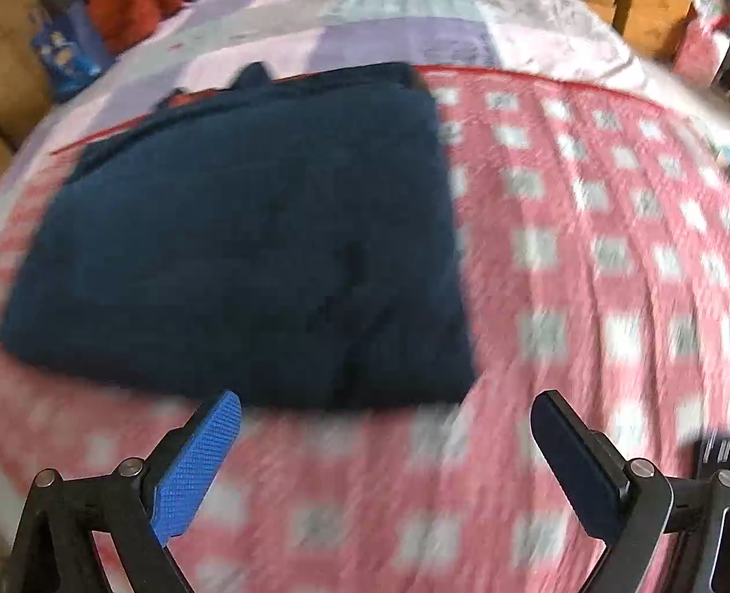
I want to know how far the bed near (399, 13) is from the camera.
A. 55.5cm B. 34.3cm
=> A
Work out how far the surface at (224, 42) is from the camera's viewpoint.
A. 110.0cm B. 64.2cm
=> B
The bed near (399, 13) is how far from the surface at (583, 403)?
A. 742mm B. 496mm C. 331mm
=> A
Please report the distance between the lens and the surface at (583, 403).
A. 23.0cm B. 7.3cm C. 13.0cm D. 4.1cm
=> A
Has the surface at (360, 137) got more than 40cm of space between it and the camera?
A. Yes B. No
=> B
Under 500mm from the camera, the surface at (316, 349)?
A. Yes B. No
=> A
